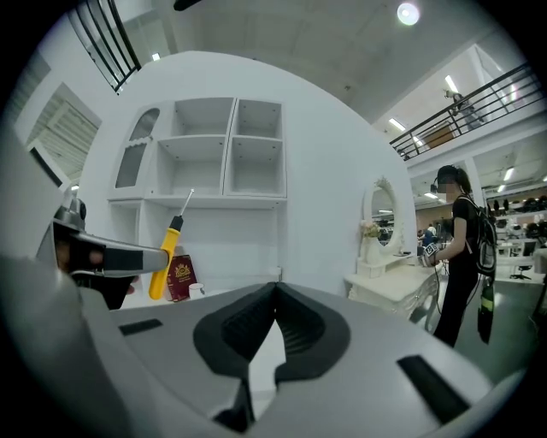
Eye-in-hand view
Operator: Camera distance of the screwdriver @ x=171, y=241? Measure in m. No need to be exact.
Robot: 0.13m
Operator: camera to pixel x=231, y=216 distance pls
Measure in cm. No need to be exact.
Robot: 73cm
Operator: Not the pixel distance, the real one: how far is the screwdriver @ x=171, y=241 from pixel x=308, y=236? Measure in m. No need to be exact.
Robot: 0.76m
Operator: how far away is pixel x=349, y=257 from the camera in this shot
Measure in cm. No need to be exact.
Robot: 87cm
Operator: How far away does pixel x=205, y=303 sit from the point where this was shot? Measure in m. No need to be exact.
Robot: 0.07m
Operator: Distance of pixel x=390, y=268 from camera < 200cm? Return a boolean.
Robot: true
